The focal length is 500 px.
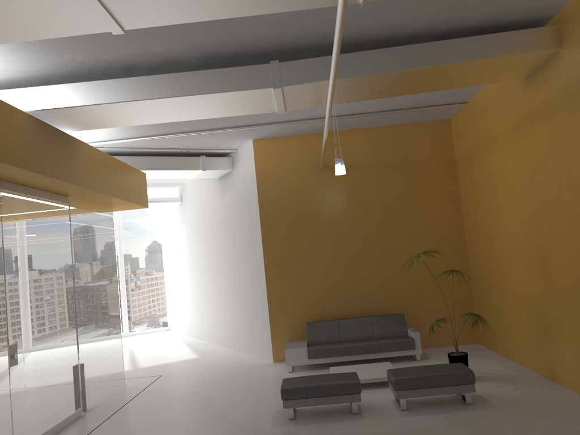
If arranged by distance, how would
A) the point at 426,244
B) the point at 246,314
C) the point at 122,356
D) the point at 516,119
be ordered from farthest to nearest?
the point at 246,314 > the point at 426,244 > the point at 122,356 > the point at 516,119

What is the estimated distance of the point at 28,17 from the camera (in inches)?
157

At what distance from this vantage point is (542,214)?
664cm

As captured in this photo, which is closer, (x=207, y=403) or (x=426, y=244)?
(x=207, y=403)

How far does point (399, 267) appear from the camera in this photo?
32.7 feet

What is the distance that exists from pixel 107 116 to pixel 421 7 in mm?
3980

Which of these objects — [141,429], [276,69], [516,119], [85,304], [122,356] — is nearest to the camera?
[276,69]

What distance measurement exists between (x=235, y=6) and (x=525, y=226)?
5226 mm

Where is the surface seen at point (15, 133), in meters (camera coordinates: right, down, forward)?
(-3.03, -0.93, 5.53)

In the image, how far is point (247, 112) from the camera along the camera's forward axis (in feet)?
22.3

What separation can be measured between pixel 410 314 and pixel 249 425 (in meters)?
4.70

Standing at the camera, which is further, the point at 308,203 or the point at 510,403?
the point at 308,203

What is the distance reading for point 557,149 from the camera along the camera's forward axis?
6092 mm

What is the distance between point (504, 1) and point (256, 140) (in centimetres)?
581

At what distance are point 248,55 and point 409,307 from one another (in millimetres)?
6069

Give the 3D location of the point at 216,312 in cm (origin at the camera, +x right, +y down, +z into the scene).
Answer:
(-186, 241, 1274)

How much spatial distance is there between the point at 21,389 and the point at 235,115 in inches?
171

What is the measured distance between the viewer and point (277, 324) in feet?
32.8

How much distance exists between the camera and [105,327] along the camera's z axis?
8553 mm

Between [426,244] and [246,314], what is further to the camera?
[246,314]

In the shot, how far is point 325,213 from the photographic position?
10.1 metres

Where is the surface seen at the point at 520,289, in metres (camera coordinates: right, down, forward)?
(3.48, 1.09, 7.59)

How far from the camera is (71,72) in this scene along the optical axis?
6083mm
